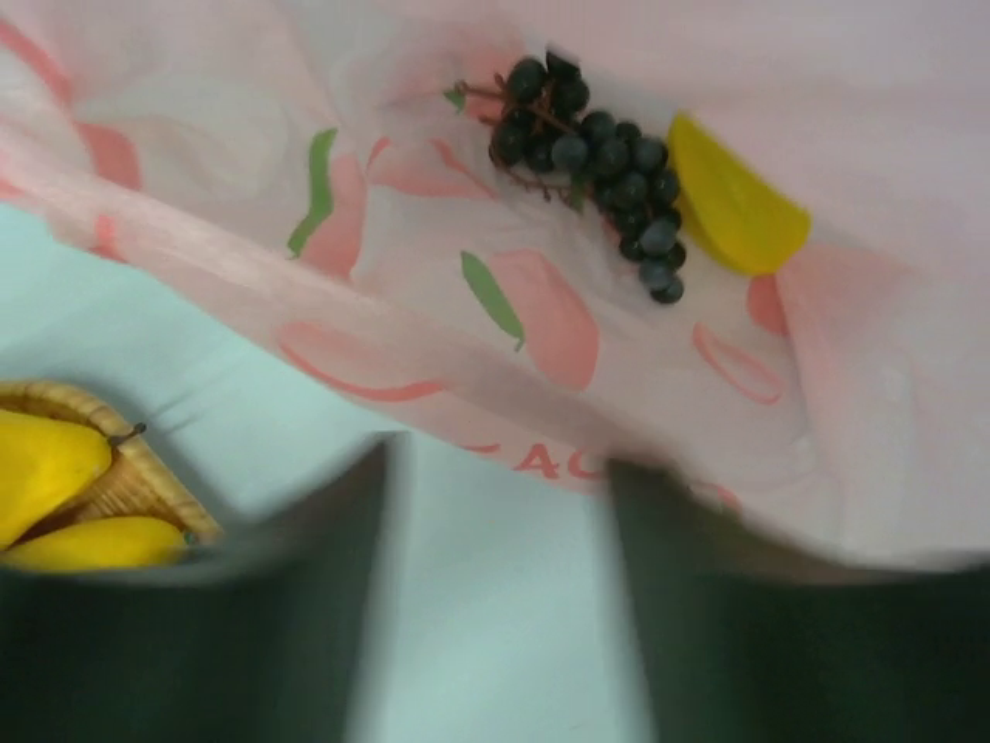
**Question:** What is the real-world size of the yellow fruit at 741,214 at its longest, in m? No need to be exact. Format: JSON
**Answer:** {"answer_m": 0.08}

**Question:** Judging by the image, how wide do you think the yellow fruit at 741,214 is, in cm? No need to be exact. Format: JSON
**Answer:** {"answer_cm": 4}

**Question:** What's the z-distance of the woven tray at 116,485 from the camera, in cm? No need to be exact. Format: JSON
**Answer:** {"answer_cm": 28}

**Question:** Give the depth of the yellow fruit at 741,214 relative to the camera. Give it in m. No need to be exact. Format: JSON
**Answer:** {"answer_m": 0.32}

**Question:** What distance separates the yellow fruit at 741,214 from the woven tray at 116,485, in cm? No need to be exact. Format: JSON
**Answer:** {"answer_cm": 34}

